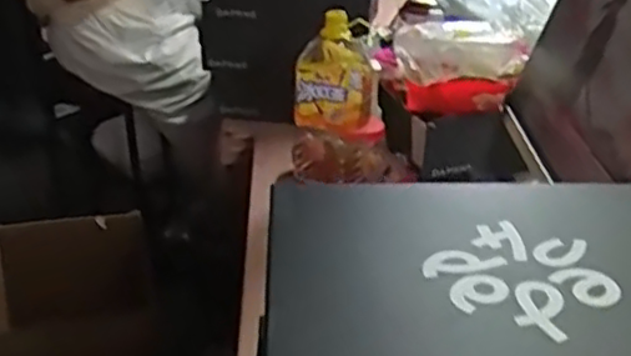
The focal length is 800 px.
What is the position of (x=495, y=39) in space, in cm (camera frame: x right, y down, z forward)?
(32.8, -25.3, 144.3)

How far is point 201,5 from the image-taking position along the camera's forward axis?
2.131m

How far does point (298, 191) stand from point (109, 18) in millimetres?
1395

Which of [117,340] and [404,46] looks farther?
[117,340]

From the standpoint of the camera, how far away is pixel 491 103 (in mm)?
1312

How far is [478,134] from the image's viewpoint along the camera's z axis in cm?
135.9

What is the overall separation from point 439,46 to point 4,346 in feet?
3.495

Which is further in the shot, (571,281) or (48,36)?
(48,36)

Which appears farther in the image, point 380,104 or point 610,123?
point 380,104

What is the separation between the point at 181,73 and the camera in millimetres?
1918

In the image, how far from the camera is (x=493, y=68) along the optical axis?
149.4 cm

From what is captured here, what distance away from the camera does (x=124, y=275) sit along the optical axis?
1.677 metres

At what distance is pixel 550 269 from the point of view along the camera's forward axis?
48.3 centimetres

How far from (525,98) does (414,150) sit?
0.208 metres

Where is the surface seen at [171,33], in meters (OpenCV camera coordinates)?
(-0.338, -0.342, 1.931)

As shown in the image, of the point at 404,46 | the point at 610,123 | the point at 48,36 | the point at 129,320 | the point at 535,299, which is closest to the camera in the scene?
the point at 535,299

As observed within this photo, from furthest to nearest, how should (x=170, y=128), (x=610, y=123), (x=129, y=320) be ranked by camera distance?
1. (x=170, y=128)
2. (x=129, y=320)
3. (x=610, y=123)

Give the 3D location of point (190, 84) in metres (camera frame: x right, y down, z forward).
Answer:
(-0.300, -0.226, 1.968)

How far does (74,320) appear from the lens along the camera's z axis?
5.388 ft

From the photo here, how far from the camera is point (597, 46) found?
1112 mm

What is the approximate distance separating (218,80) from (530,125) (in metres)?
0.930

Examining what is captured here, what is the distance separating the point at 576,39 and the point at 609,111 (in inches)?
8.88

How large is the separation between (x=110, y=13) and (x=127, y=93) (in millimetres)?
186
